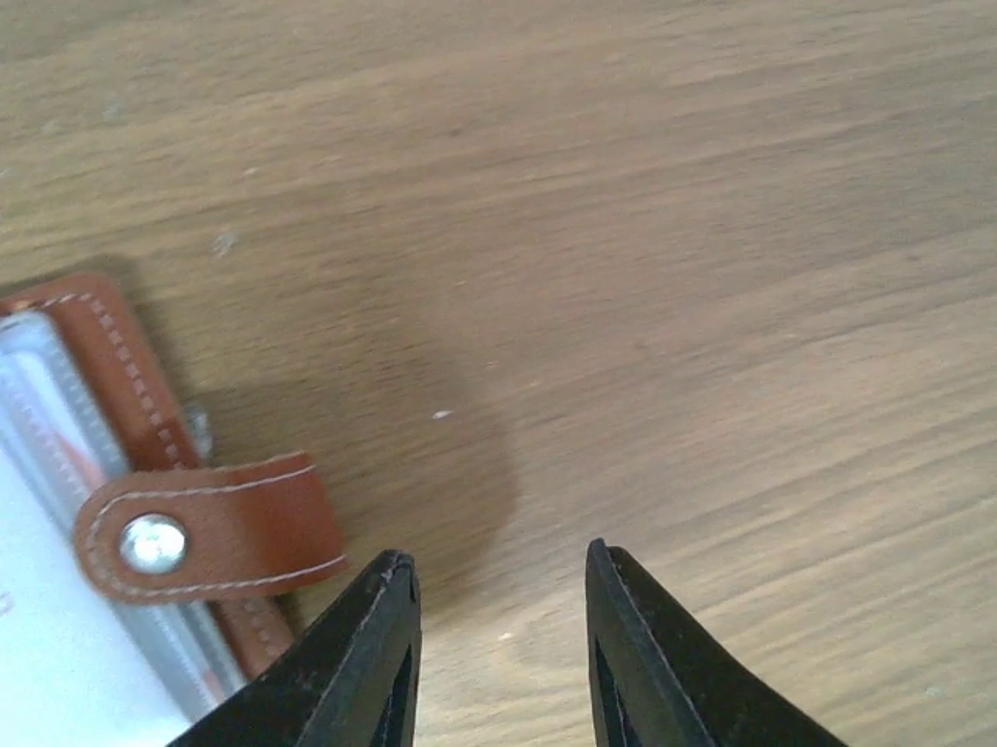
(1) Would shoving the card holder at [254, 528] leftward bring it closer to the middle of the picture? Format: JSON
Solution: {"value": "no"}
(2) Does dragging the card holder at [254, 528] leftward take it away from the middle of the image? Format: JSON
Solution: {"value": "yes"}
